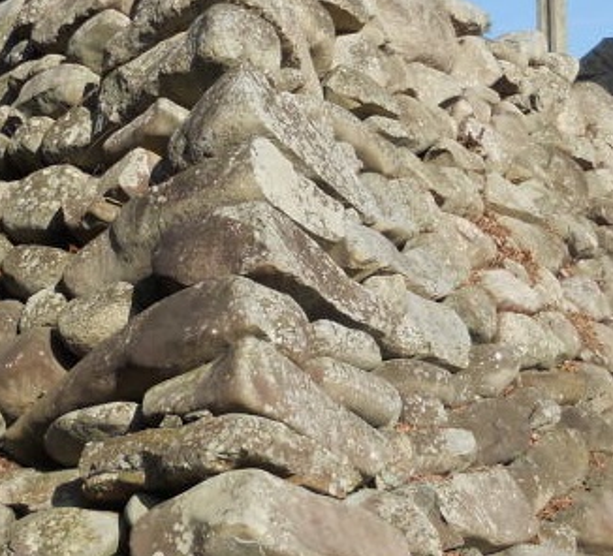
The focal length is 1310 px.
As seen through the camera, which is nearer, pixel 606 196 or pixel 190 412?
pixel 190 412

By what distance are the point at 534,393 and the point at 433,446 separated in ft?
4.01

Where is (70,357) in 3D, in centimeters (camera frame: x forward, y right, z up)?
(640, -114, -39)

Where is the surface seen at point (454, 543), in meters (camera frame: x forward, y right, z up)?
(6.00, 0.69, -1.24)

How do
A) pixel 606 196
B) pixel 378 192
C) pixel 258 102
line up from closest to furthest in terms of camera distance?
pixel 258 102
pixel 378 192
pixel 606 196

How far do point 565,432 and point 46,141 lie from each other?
3.43 meters

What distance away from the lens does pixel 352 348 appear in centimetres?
625

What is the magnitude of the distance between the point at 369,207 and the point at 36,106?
88.0 inches

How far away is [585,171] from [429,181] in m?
2.56

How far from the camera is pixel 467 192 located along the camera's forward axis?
8.74 metres

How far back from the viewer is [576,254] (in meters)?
9.41

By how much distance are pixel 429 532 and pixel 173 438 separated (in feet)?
4.17

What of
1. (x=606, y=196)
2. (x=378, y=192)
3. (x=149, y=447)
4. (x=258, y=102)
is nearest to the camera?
(x=149, y=447)

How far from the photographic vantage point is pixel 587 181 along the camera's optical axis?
34.4 feet

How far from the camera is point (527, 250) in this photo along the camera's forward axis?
879 cm

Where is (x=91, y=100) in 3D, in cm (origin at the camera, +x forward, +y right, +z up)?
(789, -126, 104)

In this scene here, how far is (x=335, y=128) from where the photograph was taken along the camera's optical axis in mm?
7893

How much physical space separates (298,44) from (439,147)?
175 cm

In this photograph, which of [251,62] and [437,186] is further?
[437,186]

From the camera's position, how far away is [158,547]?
16.1 feet

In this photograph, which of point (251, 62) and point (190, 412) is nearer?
point (190, 412)

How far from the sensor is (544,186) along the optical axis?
9826mm

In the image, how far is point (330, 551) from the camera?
5.01 m
